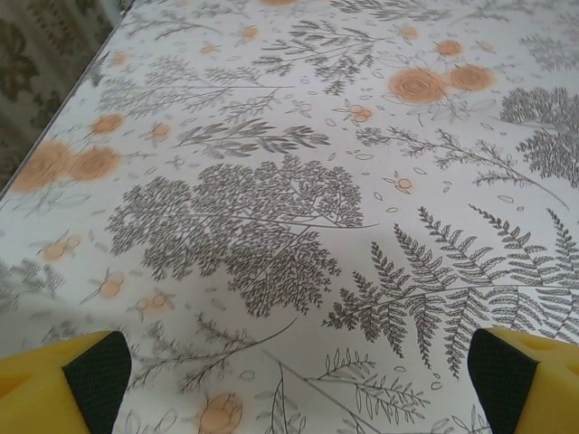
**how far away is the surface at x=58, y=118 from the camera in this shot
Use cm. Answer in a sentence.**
The depth of the surface at x=58, y=118 is 27.4 cm.

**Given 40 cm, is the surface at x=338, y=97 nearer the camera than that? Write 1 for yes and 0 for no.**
1

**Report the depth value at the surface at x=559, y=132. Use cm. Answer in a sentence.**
The distance from the camera to the surface at x=559, y=132 is 23.1 cm.

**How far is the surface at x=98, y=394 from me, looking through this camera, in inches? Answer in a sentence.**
The range from the camera to the surface at x=98, y=394 is 3.2 in.

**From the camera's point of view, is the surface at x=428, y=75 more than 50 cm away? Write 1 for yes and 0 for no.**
0

